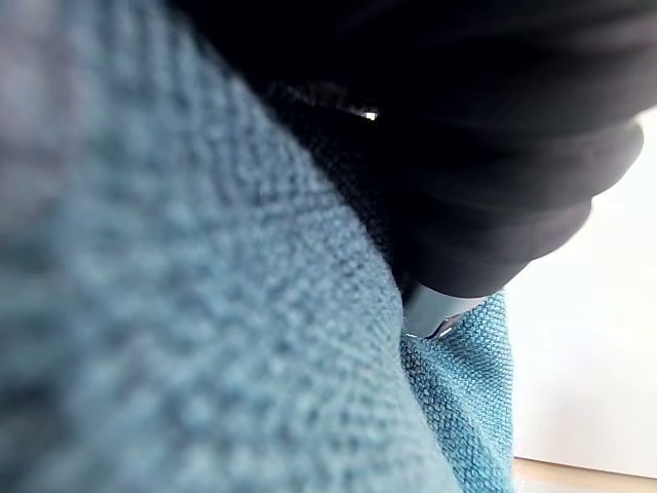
Does this frame include the blue weave? (yes/no) Answer: Yes.
Distance of the point at 280,295 from the lens? No need to be exact. Tell me briefly. Answer: Approximately 3 inches.
